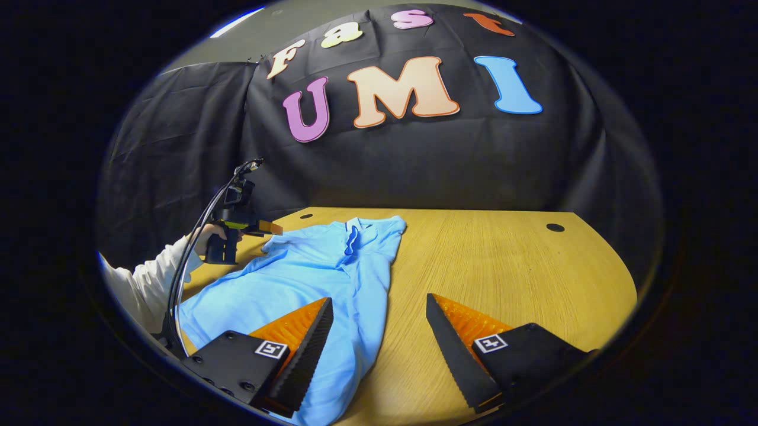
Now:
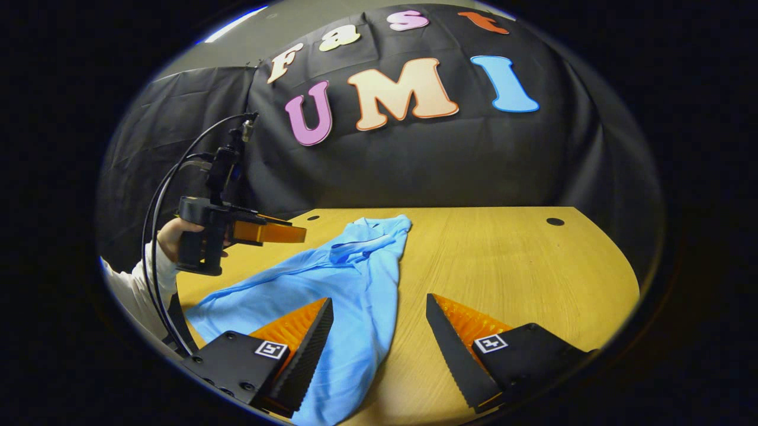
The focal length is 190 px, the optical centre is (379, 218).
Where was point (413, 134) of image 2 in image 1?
[412, 133]
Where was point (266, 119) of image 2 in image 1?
[264, 115]
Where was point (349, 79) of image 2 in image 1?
[349, 76]
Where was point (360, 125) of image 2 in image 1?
[357, 123]
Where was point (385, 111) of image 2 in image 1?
[383, 109]
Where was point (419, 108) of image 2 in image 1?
[419, 107]
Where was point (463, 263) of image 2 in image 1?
[459, 269]
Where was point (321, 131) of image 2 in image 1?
[317, 127]
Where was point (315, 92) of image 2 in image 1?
[314, 88]
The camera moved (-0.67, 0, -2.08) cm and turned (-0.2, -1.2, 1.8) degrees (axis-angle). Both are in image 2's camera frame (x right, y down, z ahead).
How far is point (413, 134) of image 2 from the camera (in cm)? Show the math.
Same point in image 1: (412, 133)
Lens distortion: too large to triangulate
Estimated depth ≈ 57.6 cm
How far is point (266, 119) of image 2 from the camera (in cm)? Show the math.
Same point in image 1: (264, 115)
Lens distortion: too large to triangulate
Estimated depth ≈ 77.0 cm
